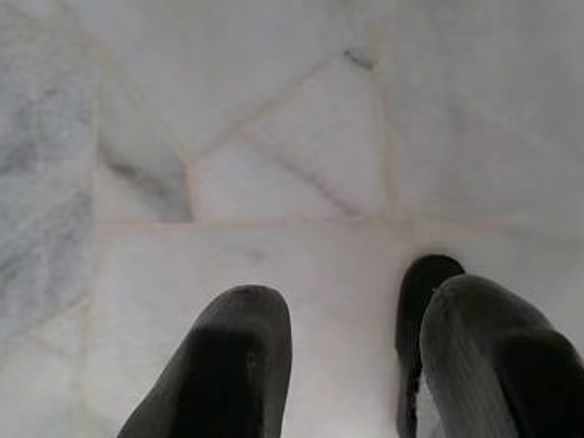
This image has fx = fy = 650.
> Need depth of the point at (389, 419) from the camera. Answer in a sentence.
The camera depth at the point at (389, 419) is 26.4 inches.
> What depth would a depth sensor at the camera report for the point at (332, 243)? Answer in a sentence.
Seen from the camera, the point at (332, 243) lies at a depth of 26.7 inches.
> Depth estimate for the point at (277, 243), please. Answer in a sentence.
The camera depth at the point at (277, 243) is 26.9 inches.
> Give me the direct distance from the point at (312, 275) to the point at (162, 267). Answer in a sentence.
The actual distance between the point at (312, 275) and the point at (162, 267) is close to 6.2 inches.
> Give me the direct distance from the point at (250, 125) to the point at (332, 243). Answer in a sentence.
The direct distance between the point at (250, 125) and the point at (332, 243) works out to 5.8 inches.
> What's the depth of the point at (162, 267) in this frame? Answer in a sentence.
The image puts the point at (162, 267) at a depth of 27.3 inches.
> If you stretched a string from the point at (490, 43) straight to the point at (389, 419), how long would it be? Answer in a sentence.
The Euclidean distance from the point at (490, 43) to the point at (389, 419) measures 15.7 inches.
